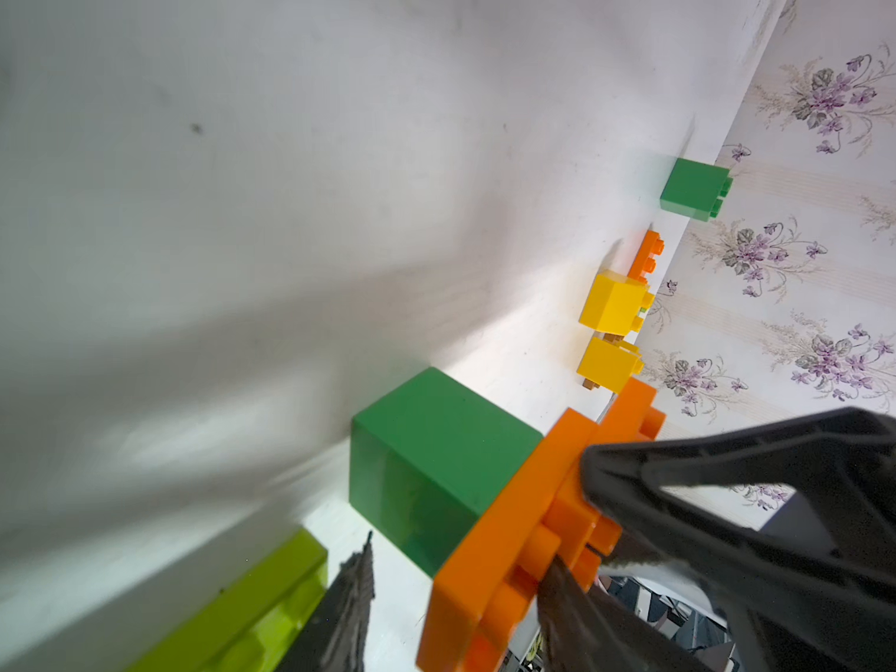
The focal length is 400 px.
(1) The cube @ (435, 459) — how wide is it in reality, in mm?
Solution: 38 mm
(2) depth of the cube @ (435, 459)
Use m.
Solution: 0.097 m
